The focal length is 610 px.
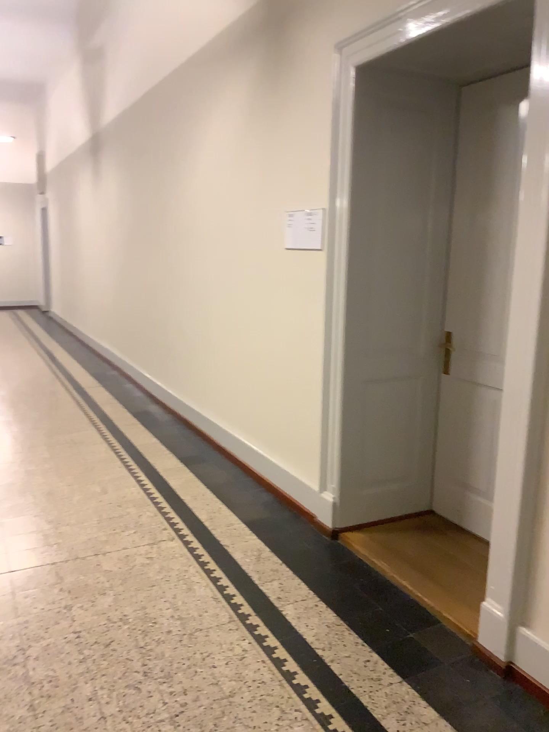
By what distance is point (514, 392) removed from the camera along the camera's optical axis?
2.08m

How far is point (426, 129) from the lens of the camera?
3107mm

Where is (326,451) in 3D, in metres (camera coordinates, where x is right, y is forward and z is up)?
(0.28, 3.19, -0.49)

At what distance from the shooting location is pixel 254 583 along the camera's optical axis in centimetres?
279

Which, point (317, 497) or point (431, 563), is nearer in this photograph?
point (431, 563)

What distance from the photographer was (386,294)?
3170 millimetres

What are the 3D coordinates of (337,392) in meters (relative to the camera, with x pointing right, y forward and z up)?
(0.33, 3.12, -0.17)

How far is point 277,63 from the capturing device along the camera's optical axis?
3705mm

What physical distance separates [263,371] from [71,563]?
1.58 meters

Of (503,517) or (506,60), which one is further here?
(506,60)

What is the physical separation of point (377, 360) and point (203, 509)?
135 cm

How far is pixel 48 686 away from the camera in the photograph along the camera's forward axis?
2117mm

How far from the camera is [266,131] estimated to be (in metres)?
3.72

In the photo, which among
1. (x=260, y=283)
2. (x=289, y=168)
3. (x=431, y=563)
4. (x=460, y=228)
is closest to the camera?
(x=431, y=563)

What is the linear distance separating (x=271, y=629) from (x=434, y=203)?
2236 millimetres

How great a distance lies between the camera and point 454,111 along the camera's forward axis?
3.12 m

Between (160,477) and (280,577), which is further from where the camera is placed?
(160,477)

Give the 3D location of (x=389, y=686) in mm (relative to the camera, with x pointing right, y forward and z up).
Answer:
(406, 2139, -1154)

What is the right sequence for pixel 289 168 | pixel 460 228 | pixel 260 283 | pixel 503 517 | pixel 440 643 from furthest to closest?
1. pixel 260 283
2. pixel 289 168
3. pixel 460 228
4. pixel 440 643
5. pixel 503 517

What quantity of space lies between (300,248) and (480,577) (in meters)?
1.89

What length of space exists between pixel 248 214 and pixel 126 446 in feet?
6.57

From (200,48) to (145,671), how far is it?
439 cm

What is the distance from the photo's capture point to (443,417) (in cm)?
334
